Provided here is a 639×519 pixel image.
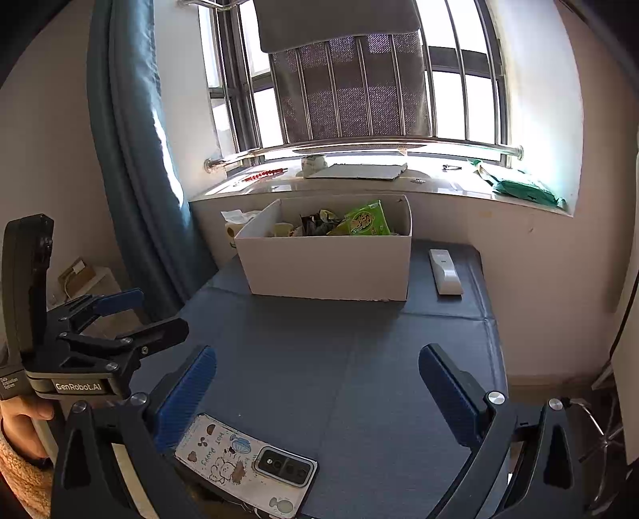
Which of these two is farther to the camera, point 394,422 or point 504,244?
point 504,244

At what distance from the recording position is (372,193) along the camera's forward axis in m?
0.54

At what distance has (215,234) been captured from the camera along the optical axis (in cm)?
79.5

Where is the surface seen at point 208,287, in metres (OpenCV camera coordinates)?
(-0.233, 0.024, 0.503)

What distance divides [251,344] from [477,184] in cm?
67.3

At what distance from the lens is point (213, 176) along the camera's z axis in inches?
35.76

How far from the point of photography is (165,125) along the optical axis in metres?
0.56

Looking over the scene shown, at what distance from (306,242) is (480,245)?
0.43 m

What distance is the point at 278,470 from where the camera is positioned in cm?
19.1

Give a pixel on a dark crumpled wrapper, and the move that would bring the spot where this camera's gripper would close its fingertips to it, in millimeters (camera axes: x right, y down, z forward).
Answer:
[316, 222], offset (2, -149, 378)

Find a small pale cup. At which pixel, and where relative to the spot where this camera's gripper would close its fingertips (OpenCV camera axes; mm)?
[282,230], offset (-69, -134, 385)

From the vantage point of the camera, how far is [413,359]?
0.30m

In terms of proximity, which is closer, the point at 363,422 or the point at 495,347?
the point at 363,422

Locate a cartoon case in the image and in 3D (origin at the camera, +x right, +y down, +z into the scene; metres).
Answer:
(248, 467), at (-0.070, 0.202, 0.194)

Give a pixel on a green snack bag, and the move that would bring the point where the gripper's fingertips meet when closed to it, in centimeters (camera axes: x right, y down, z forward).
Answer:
(366,220), offset (8.9, -13.5, 29.1)

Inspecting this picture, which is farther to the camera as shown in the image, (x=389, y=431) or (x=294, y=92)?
(x=294, y=92)

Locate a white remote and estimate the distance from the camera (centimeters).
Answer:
(444, 272), 39.3 centimeters

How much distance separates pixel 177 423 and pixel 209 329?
0.36m

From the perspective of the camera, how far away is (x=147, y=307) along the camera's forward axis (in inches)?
36.89

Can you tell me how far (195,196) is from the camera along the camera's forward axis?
0.81m

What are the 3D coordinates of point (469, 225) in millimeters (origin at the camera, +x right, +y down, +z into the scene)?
(360, -119, 485)

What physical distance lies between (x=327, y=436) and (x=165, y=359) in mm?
292
